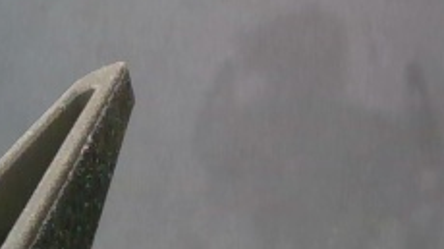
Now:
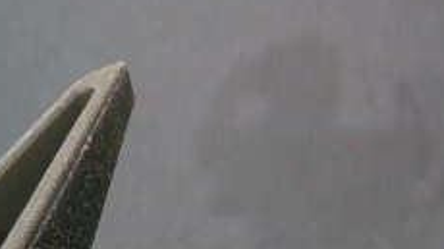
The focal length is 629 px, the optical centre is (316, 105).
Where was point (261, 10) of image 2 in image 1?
out of view
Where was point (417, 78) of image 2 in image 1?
[423, 36]
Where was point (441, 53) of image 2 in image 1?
out of view
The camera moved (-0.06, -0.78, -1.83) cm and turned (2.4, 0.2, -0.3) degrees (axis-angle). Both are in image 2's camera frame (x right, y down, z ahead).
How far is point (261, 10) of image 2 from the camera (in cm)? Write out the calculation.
Same point in image 1: out of view, so can't triangulate
Depth by eye ≈ 40.3 cm
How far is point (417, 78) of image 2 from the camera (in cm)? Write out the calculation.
Same point in image 1: (423, 36)
Lens distortion: small
With the camera's turn undone = (423, 36) rotated by (-2.4, -0.2, 0.3) degrees = (421, 63)
Disparity in y = 63 - 78 = -15 px
Pixels from centre = 63 - 105 = -42 px
Depth = (focal length * move down - pixels from centre * move ahead) / disparity = (629 * (-0.78) - (-42) * (-1.83)) / (-15) = (-490.62 - 76.86) / (-15) = -567.48 / (-15) = 37.8 cm
